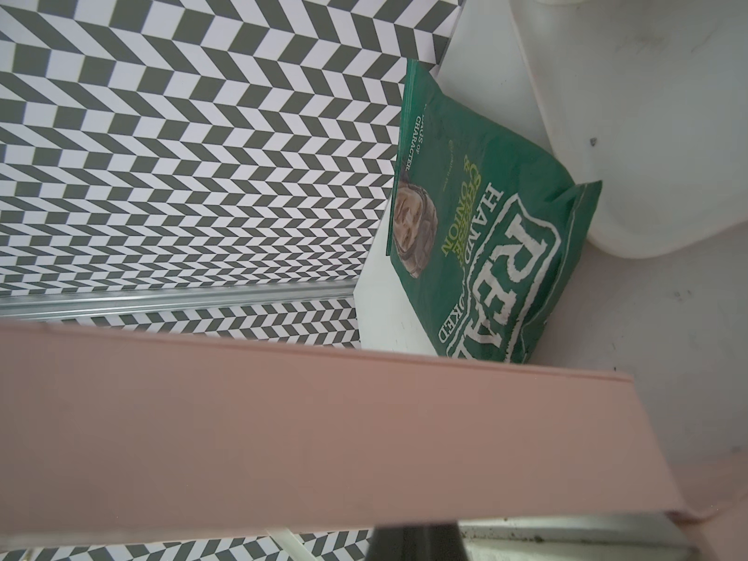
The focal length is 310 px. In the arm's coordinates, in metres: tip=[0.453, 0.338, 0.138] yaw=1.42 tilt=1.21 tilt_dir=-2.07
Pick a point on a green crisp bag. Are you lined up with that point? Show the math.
Green crisp bag: at (483, 218)
Spot straight below the gripper: (657, 399)
Error right in the picture ≈ -0.089 m
Error up in the picture ≈ 0.080 m
Picture right, in the arm's axes = (cos(yaw), sin(yaw)) = (cos(1.42), sin(1.42)) = (0.150, 0.989)
Picture up, in the arm's axes = (-sin(yaw), cos(yaw)) = (-0.989, 0.150)
Move = error right × picture right + error up × picture up = -0.089 × (0.150, 0.989) + 0.080 × (-0.989, 0.150) = (-0.092, -0.076) m
Goal = tip + move = (0.453, 0.338) + (-0.092, -0.076) = (0.361, 0.262) m
Length of the move = √((-0.092)² + (-0.076)²) = 0.119 m
Lined up (within 0.02 m)? 0.119 ≥ 0.02, so no
